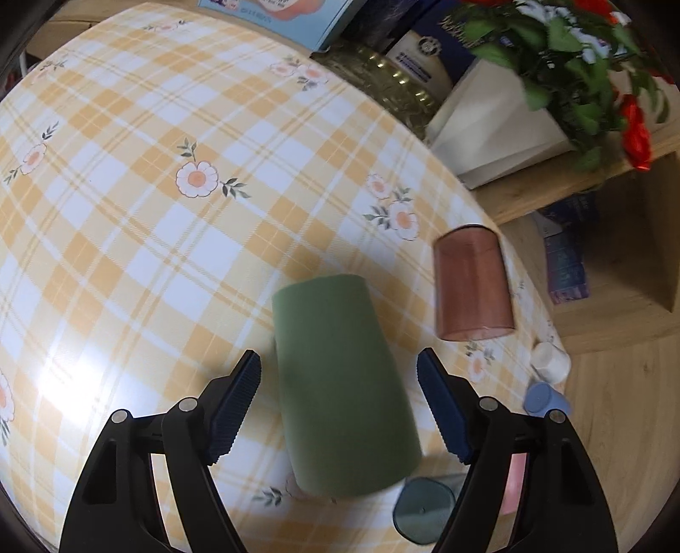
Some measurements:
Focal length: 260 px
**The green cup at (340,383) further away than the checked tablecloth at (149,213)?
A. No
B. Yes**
A. No

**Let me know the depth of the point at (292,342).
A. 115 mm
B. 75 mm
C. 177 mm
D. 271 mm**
A. 115 mm

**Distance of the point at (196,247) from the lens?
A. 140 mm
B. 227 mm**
A. 140 mm

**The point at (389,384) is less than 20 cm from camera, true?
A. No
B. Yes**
B. Yes

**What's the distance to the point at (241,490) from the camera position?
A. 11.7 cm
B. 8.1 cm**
A. 11.7 cm

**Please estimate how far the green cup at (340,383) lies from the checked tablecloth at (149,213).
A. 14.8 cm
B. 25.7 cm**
A. 14.8 cm

